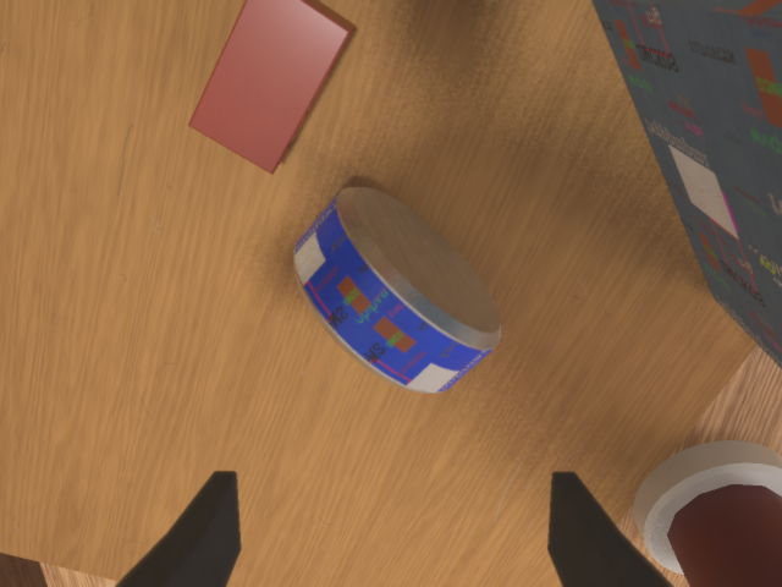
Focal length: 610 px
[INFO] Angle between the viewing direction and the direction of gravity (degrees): 28
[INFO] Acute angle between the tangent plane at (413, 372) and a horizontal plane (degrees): 16
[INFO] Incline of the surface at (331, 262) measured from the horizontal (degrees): 51
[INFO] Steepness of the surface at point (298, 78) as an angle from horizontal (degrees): 0
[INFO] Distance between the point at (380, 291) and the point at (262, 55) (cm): 10
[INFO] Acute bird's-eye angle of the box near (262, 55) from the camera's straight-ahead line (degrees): 30
